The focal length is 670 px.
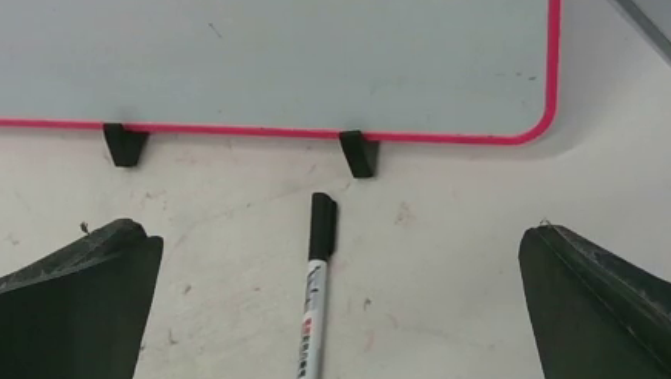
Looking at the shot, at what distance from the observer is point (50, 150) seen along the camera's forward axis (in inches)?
18.53

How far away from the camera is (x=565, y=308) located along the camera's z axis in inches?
4.72

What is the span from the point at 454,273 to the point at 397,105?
0.097m

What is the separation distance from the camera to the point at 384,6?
338mm

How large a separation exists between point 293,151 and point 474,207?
0.118 meters

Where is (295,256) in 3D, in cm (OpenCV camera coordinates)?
(-2.3, 3.8, 38.7)

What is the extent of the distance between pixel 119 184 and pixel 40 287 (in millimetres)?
358

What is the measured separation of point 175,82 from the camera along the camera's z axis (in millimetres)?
402

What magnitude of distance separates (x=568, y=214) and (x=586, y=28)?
0.131 metres

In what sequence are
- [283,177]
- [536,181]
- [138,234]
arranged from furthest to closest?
1. [283,177]
2. [536,181]
3. [138,234]

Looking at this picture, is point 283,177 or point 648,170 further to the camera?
point 283,177

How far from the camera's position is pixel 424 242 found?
37.2cm

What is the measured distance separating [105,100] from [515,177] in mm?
258

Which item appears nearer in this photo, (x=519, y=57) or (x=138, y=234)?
(x=138, y=234)

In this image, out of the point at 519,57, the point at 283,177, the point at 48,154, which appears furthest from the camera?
the point at 48,154

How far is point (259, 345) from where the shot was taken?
36.7 centimetres

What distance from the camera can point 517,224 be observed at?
36.4 centimetres

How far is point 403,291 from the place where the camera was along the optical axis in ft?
1.185

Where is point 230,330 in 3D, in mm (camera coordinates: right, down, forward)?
(-58, 77, 375)

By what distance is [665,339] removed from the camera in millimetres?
83

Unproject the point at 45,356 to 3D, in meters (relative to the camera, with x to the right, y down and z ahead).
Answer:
(-0.041, 0.024, 0.097)

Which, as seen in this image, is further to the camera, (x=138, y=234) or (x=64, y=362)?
(x=138, y=234)

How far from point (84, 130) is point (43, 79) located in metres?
0.053
